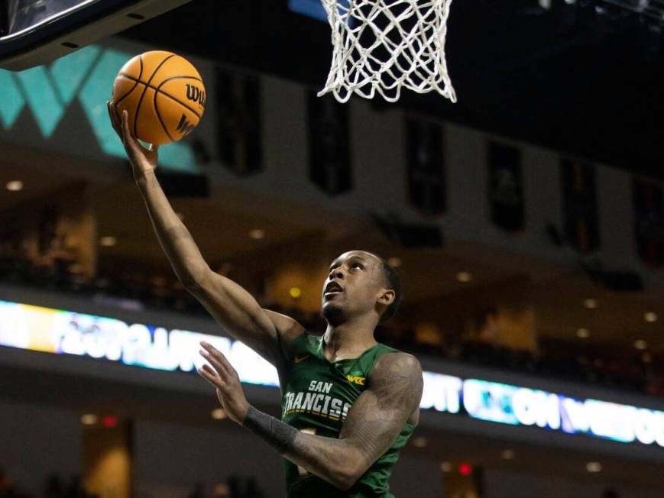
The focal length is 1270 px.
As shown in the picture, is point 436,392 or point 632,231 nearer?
point 436,392

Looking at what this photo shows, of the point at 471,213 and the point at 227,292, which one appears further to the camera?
the point at 471,213

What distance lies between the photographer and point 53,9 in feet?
14.7

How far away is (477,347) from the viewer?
22.5 meters

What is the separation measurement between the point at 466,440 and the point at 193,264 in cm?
1808

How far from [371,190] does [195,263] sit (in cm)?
1856

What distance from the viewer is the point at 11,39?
4.55m

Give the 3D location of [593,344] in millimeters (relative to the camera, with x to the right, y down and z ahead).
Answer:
(6506, 2368, 31698)

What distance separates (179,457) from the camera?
2045 centimetres

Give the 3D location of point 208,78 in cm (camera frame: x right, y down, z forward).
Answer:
(-194, -269, 1999)

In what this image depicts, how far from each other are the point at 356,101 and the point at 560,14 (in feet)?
29.0

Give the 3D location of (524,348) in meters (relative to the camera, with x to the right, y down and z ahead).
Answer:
(3.81, 1.97, 25.18)

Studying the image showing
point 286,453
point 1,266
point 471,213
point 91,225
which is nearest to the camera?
point 286,453

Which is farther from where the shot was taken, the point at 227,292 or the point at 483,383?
the point at 483,383

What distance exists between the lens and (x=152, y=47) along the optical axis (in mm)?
19748

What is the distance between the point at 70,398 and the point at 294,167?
18.5ft

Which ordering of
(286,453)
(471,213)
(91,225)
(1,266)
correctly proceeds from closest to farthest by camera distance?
1. (286,453)
2. (1,266)
3. (91,225)
4. (471,213)

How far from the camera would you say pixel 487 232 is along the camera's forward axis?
2383cm

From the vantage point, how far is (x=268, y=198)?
21166 mm

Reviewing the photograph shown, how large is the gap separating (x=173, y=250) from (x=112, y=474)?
16.8 m

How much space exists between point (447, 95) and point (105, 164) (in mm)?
15047

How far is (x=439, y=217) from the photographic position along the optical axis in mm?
23138

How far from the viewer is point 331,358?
12.7ft
